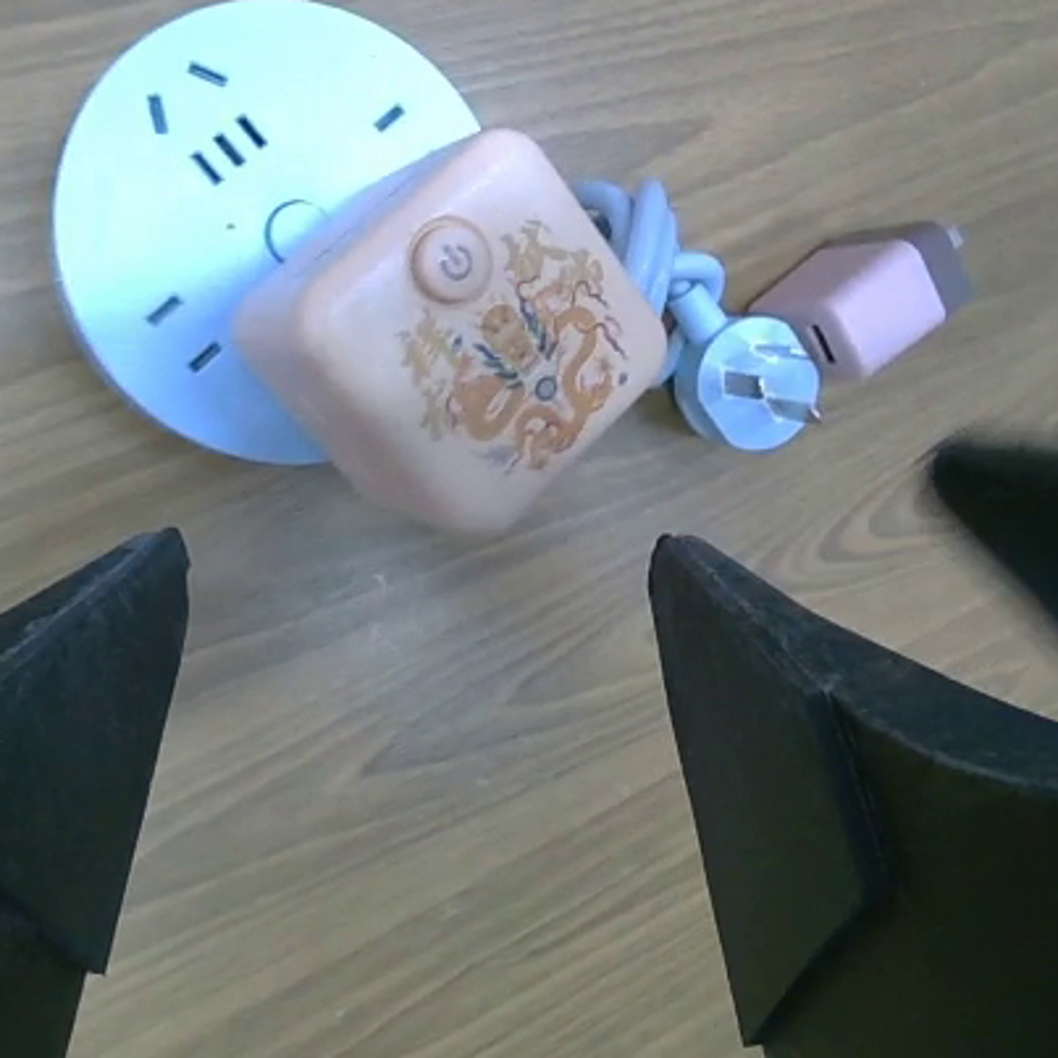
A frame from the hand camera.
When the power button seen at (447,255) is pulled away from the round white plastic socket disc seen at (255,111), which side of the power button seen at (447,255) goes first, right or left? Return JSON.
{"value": "right"}
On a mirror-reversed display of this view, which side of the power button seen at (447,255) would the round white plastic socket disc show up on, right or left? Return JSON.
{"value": "right"}
